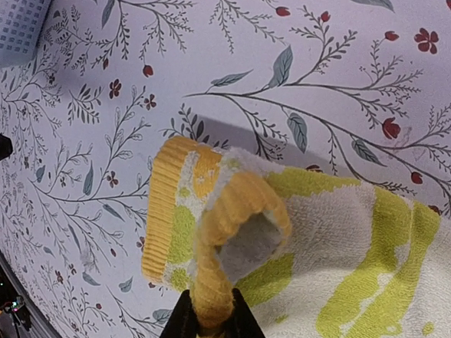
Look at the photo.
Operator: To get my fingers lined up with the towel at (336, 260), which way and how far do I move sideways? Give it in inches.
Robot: 2.6 inches to the right.
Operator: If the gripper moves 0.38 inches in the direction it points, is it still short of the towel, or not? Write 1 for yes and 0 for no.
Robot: 1
